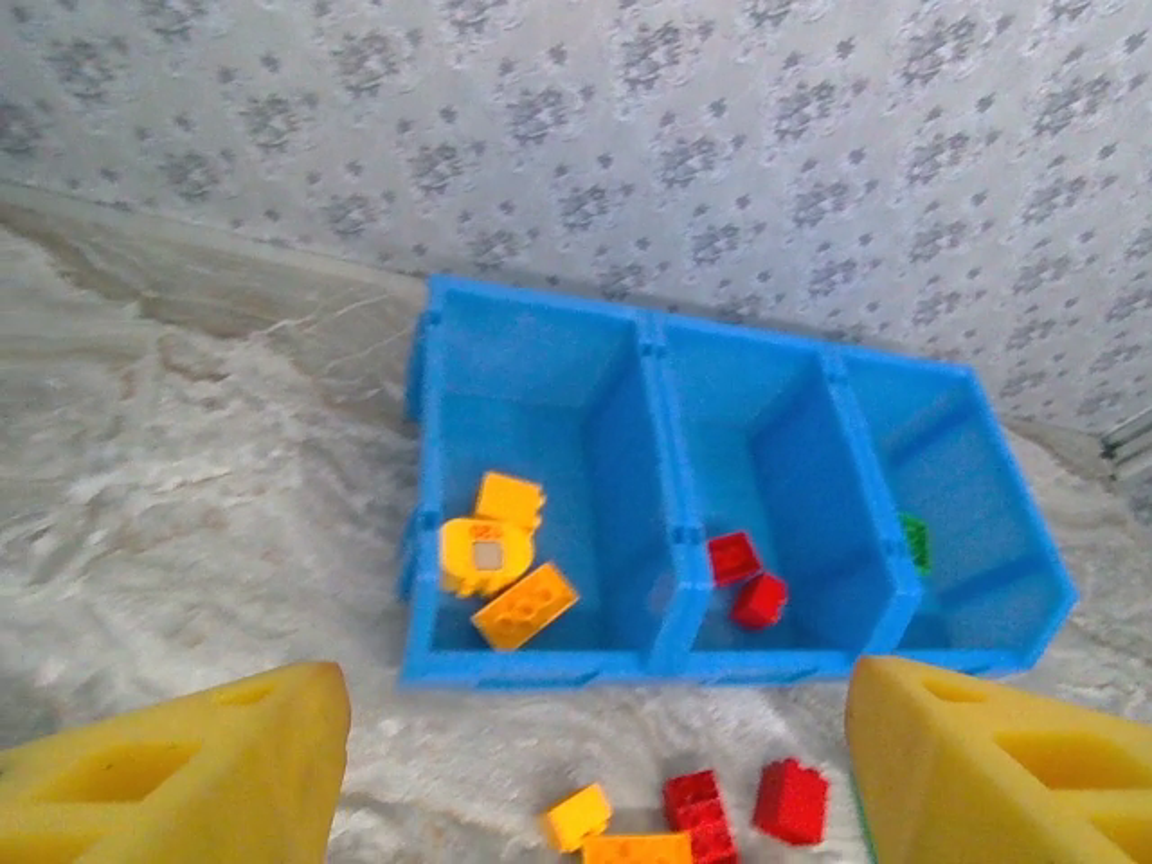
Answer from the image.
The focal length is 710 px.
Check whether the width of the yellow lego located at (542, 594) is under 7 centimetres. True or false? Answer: True
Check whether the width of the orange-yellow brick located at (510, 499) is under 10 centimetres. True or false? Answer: True
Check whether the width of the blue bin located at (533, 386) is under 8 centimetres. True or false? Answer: False
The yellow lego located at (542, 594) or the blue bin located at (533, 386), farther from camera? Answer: The blue bin
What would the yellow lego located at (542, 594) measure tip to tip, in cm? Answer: 6.4 centimetres
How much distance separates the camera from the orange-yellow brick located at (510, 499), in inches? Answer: 18.6 inches
